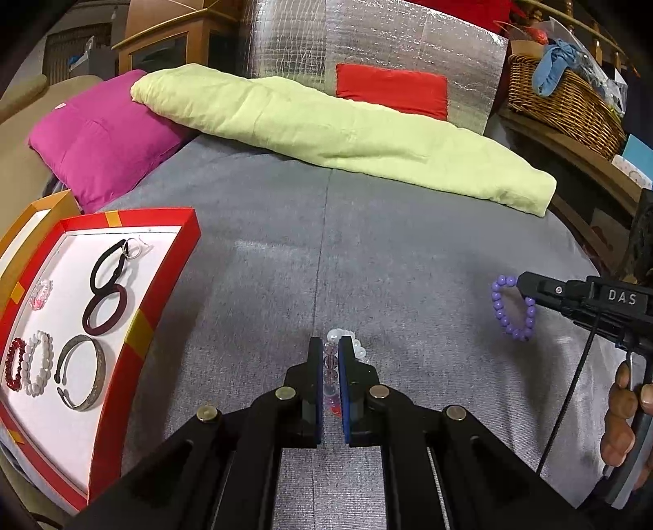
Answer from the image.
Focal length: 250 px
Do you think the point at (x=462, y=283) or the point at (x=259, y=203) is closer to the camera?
The point at (x=462, y=283)
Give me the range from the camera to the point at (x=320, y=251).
23.4 cm
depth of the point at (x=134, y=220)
20.7 cm
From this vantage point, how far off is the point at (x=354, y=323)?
18.1 cm
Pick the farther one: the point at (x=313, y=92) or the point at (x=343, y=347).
The point at (x=313, y=92)
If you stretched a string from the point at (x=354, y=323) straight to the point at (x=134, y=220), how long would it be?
24.8 cm
